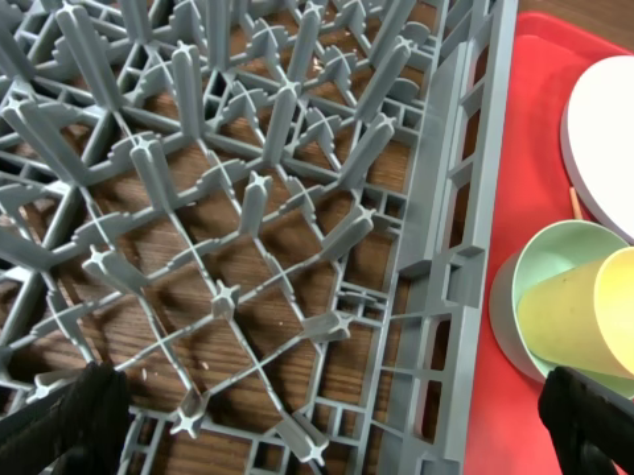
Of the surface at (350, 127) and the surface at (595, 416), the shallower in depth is the surface at (595, 416).
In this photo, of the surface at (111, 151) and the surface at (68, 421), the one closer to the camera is the surface at (68, 421).
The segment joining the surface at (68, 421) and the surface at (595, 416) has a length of 3.7 in.
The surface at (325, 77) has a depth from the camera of 12.0 in.
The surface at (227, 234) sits 11.1 in from the camera.
